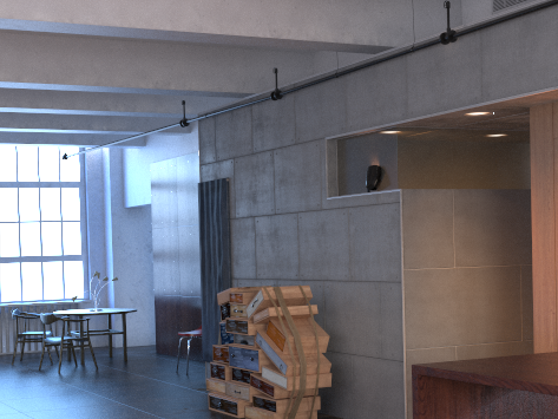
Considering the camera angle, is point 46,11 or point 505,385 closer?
point 505,385

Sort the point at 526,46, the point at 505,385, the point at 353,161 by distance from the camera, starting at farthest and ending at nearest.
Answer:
the point at 353,161 > the point at 526,46 > the point at 505,385

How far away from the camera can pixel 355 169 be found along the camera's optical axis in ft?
32.8

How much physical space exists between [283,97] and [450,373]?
5855 millimetres

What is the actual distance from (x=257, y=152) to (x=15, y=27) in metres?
3.79

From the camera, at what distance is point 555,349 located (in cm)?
811

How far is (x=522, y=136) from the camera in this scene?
32.9 ft

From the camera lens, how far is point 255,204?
11653mm

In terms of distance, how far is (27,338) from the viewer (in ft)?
54.3

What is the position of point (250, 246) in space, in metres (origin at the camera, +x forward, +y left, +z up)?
(11.76, 0.32, -0.42)

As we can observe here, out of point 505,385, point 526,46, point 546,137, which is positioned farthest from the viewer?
point 546,137

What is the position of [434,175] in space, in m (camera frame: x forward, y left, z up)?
(9.55, -1.41, 0.30)

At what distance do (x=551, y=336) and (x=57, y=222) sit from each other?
480 inches

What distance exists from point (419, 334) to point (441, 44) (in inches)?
98.1

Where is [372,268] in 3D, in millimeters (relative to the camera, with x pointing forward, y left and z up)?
(9533, -849, -541)

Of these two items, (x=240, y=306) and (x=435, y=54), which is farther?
(x=240, y=306)

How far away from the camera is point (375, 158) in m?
9.68

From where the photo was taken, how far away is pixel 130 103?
13433 mm

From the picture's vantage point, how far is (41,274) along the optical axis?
18.5m

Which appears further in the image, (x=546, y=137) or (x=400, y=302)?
(x=400, y=302)

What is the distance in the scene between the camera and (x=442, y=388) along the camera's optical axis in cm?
598

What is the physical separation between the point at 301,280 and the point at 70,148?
9.23 meters

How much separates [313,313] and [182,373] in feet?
15.7
